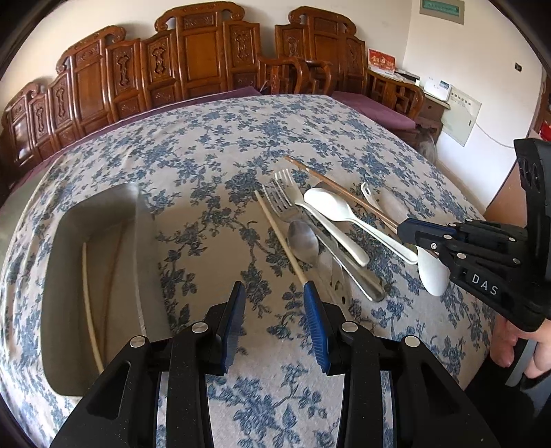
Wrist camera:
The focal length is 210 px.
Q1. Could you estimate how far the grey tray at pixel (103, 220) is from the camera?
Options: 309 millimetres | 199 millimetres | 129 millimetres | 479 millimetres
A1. 199 millimetres

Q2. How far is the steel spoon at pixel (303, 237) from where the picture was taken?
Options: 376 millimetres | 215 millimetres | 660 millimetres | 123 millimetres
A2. 215 millimetres

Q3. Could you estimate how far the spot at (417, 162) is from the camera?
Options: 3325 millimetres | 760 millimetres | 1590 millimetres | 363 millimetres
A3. 363 millimetres

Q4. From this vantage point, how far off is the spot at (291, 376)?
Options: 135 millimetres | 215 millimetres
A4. 135 millimetres

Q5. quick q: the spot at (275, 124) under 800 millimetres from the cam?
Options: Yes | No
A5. Yes

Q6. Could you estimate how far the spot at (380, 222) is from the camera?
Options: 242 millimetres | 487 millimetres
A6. 242 millimetres

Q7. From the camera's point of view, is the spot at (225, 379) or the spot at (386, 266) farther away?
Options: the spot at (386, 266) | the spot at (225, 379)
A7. the spot at (386, 266)

